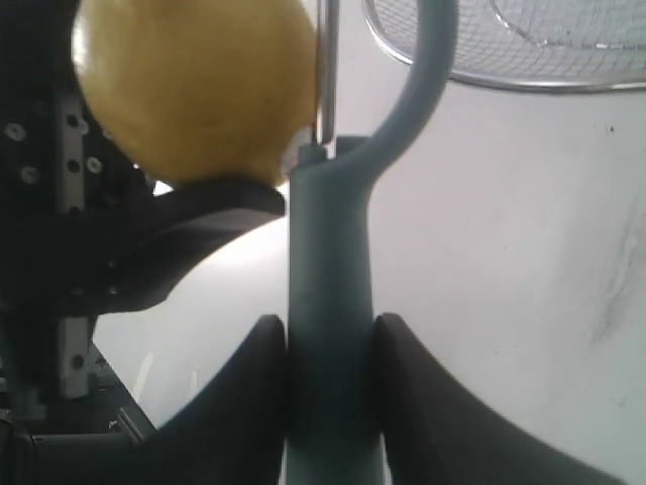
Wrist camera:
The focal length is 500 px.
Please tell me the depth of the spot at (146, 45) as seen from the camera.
11.0 centimeters
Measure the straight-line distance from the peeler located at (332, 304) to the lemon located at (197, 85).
5.7 centimeters
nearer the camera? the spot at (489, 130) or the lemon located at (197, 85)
the lemon located at (197, 85)
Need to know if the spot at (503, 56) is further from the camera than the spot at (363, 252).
yep
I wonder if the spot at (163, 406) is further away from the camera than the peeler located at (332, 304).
yep
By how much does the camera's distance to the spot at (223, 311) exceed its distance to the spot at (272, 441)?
34.3 centimeters
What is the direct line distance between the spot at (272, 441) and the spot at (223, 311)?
35.4 centimeters
